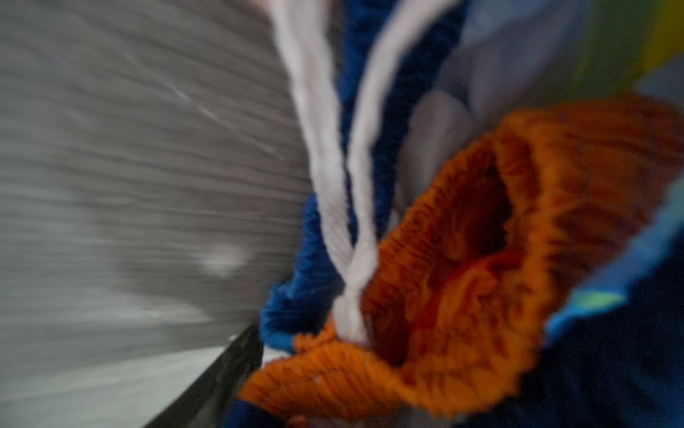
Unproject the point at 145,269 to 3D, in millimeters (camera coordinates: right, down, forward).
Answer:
(-57, 16, 66)

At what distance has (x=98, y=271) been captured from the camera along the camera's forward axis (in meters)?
0.06

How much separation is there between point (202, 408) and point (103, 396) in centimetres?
5.3

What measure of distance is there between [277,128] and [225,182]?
1.9cm

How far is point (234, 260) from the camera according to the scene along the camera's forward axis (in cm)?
7.6

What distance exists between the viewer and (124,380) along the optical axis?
0.268ft

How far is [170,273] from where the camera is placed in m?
0.07

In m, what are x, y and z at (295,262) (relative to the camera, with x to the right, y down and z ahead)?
(-0.019, 0.019, 0.086)

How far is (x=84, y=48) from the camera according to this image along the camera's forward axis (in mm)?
42

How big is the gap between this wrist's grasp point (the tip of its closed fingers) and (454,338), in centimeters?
5.2

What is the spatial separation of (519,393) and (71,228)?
102 millimetres

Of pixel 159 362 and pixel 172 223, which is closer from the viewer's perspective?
pixel 172 223

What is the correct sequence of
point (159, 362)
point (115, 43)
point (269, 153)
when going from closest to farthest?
1. point (115, 43)
2. point (269, 153)
3. point (159, 362)

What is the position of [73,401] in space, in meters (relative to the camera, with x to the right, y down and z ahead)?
(-0.090, 0.059, 0.078)

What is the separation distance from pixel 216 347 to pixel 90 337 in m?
0.04

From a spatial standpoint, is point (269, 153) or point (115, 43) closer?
point (115, 43)

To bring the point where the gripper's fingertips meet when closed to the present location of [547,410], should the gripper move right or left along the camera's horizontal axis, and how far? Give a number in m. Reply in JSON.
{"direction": "right", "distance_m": 0.037}

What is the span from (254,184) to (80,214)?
3.7 centimetres

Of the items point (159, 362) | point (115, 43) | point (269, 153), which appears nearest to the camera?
point (115, 43)

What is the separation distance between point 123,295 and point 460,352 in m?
0.09

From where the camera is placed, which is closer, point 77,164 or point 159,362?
point 77,164

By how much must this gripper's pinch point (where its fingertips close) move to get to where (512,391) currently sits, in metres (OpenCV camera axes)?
(0.032, -0.018, -0.049)

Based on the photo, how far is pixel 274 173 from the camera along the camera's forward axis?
0.221ft

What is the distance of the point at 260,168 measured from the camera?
0.07 meters

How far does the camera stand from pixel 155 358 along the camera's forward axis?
0.271ft

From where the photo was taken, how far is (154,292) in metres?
0.07
